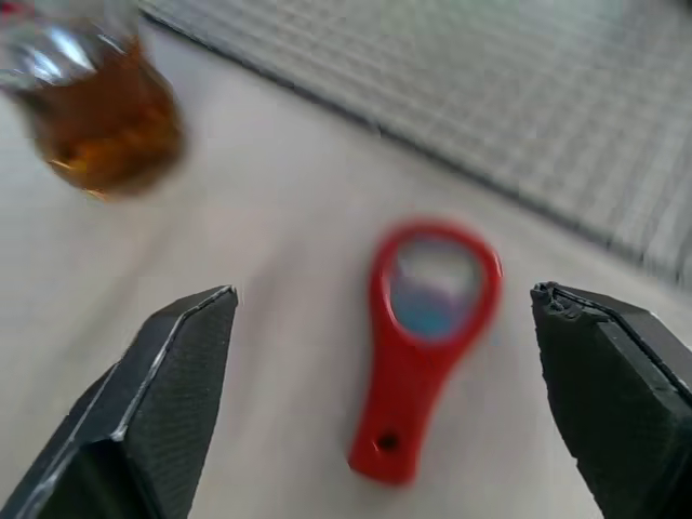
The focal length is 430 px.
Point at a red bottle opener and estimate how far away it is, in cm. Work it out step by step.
Location: (436, 278)
Endpoints: (355, 470), (459, 227)
Apparent size = √((459 − 355)² + (470 − 227)²) = 264 px
Physical size ≈ 9.3 cm
Depth = focal length × physical size / apparent size = 430 × 9.3 / 264 = 15.1 cm
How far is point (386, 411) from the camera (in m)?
0.131
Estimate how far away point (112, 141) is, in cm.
15.2
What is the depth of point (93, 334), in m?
0.143
